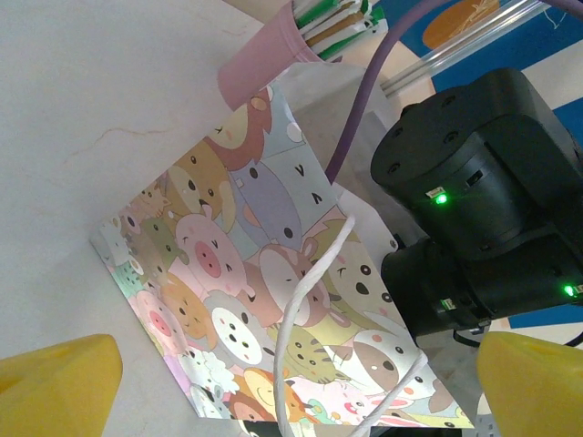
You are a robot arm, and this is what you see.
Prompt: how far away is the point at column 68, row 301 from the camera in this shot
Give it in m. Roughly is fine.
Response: 0.31m from the camera.

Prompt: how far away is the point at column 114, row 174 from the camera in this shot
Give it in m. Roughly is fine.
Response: 0.37m from the camera.

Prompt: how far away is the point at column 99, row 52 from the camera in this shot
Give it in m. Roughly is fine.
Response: 0.41m from the camera.

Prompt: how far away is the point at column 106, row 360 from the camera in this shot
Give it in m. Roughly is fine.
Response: 0.09m from the camera.

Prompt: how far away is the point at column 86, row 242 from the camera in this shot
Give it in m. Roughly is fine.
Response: 0.33m from the camera.

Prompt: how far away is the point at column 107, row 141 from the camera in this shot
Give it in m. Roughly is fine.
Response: 0.38m from the camera.

